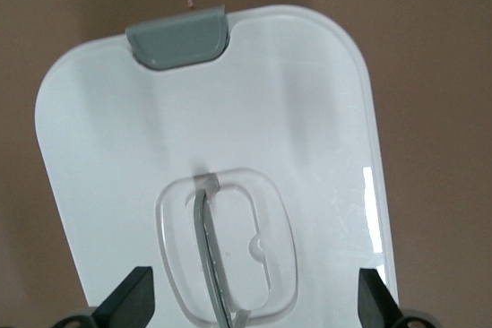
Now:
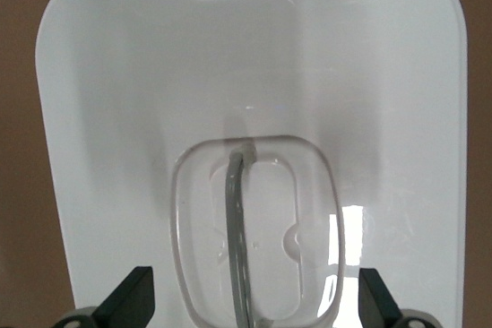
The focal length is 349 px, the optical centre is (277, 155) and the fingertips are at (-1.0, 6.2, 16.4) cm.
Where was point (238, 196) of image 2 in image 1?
[205, 220]
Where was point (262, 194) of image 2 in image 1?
[227, 215]
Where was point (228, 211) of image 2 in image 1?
[198, 232]
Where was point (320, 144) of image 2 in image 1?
[266, 172]
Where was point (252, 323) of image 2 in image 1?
[229, 314]
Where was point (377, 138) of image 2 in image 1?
[309, 162]
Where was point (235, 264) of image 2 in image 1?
[207, 271]
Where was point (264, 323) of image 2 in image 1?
[243, 313]
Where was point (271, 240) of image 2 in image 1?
[239, 249]
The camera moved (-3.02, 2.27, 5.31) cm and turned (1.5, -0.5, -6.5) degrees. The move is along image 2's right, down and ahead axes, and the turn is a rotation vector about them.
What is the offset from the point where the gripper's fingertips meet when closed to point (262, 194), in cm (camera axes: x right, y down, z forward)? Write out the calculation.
Match in image 1: (227, 215)
Lens distortion: small
With the camera's turn undone = (227, 215) rotated by (-1.5, 0.5, 6.5) degrees = (223, 218)
Shift in x = 223 − 262 = -39 px
Pixels from centre = 223 − 277 = -54 px
Depth = (focal length × move right − pixels from centre × move ahead) / shift = (349 × (-3.02) − (-54) × 5.31) / (-39) = (-1053.98 − (-286.74)) / (-39) = -767.24 / (-39) = 19.7 cm
Right of the camera = (x − centre x) × depth / focal length = (262 − 277) × 19.7 / 349 = -0.8 cm
Down from the camera = (y − centre y) × depth / focal length = (194 − 155) × 19.7 / 349 = 2.2 cm
From the fingertips = (right, down, depth) − fingertips = (-0.8, 2.2, 19.7) − (-1.0, 6.2, 16.4) = (0.2, -4.0, 3.3) cm
If I closed now, would that point be between the fingertips? no
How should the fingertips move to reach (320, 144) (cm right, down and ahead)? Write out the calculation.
Match in image 1: (266, 172)
Lens distortion: small
With the camera's turn undone = (266, 172) rotated by (-1.5, 0.5, 6.5) degrees = (267, 180)
Shift in x = 267 − 320 = -53 px
Pixels from centre = 267 − 277 = -10 px
Depth = (focal length × move right − pixels from centre × move ahead) / shift = (349 × (-3.02) − (-10) × 5.31) / (-53) = (-1053.98 − (-53.1)) / (-53) = -1000.88 / (-53) = 18.9 cm
Right of the camera = (x − centre x) × depth / focal length = (320 − 277) × 18.9 / 349 = 2.3 cm
Down from the camera = (y − centre y) × depth / focal length = (144 − 155) × 18.9 / 349 = -0.6 cm
From the fingertips = (right, down, depth) − fingertips = (2.3, -0.6, 18.9) − (-1.0, 6.2, 16.4) = (3.3, -6.8, 2.5) cm
If I closed now, would that point be between the fingertips? no
